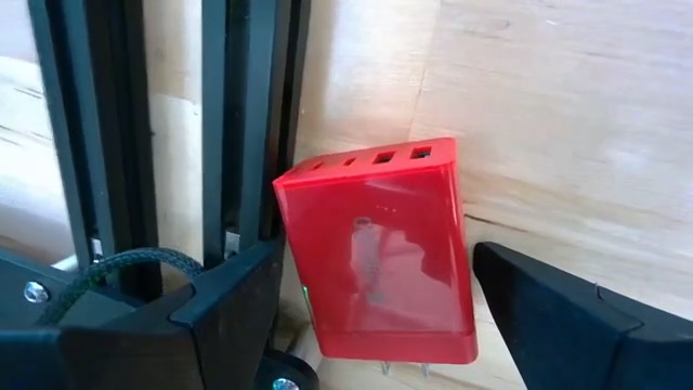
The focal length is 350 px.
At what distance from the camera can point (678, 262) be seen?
0.099 meters

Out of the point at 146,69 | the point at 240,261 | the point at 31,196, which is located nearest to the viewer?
the point at 240,261

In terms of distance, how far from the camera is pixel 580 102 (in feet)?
0.306

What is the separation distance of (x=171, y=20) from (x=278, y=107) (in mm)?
47

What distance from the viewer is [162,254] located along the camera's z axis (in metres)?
0.119

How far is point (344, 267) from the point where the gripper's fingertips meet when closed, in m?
0.018

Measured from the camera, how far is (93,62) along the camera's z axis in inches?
4.14

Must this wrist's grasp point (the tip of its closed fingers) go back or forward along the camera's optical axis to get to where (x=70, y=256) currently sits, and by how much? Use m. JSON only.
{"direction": "forward", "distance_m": 0.041}

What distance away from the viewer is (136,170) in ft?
0.423

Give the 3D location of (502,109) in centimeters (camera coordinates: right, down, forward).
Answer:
(4.3, -2.5, 9.8)

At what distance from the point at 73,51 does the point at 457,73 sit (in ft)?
0.375

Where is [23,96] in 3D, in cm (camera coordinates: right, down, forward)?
(-12.1, -3.8, 13.0)

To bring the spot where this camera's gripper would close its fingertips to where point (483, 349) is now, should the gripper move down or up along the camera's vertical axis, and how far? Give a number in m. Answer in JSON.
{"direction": "down", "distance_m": 0.034}

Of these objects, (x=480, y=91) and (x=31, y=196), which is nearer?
(x=480, y=91)

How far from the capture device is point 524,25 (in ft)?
0.298

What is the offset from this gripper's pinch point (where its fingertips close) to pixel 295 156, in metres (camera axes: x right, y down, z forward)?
(-0.028, -0.033, 0.006)

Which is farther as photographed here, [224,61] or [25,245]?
[25,245]

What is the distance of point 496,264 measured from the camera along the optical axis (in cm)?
9.4

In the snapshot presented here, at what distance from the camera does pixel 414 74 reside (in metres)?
0.100

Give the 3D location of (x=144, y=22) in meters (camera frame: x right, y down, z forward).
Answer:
(-0.066, -0.057, 0.113)

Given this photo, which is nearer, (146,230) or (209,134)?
(209,134)

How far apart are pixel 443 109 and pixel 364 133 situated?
0.080ft

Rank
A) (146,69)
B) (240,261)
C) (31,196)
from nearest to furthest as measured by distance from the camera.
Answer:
1. (240,261)
2. (146,69)
3. (31,196)

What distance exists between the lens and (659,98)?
89 mm

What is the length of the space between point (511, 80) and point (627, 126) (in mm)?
33

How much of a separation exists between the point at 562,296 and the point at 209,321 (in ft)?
0.223

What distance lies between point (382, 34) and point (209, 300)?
8.2 centimetres
